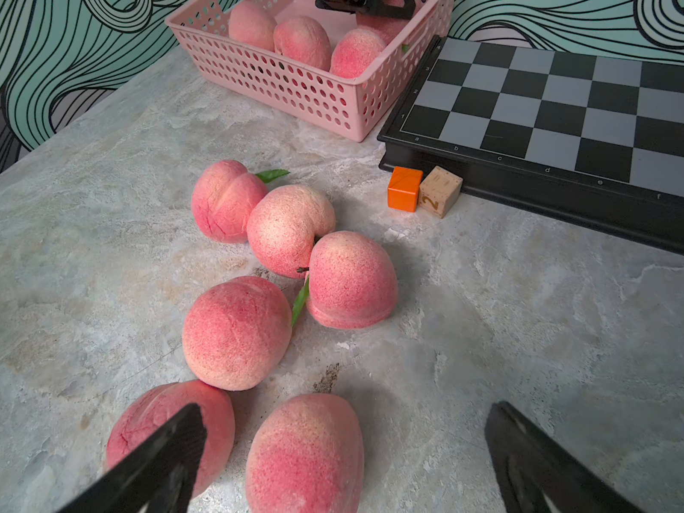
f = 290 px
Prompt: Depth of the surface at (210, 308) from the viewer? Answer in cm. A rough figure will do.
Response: 19 centimeters

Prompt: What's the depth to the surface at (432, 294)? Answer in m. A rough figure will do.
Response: 0.26 meters

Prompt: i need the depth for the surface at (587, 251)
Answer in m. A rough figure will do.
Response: 0.26 meters

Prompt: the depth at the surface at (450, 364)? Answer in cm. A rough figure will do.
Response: 23 centimeters

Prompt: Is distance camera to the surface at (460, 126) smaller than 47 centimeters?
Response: yes

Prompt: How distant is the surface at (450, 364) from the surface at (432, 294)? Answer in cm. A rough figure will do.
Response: 6 centimeters

